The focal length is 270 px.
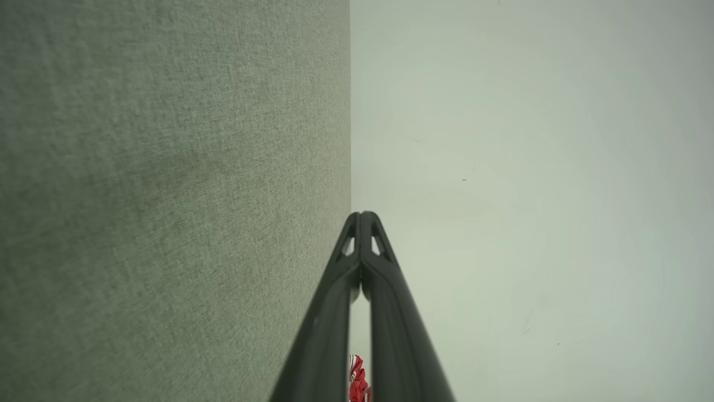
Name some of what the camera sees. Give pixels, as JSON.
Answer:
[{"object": "garment", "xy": [357, 382]}]

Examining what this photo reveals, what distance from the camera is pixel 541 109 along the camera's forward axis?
1.300ft

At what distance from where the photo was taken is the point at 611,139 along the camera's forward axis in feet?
1.274

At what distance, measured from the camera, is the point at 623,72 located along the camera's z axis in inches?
14.46

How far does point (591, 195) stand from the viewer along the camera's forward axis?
403 mm

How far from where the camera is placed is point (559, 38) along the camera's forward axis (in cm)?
37.4

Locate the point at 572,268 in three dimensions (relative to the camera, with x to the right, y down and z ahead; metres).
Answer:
(0.352, 0.120, 0.427)

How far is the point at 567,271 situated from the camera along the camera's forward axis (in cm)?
42.8

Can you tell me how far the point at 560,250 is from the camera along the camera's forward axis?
42.0 centimetres

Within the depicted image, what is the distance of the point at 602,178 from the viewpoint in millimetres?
400
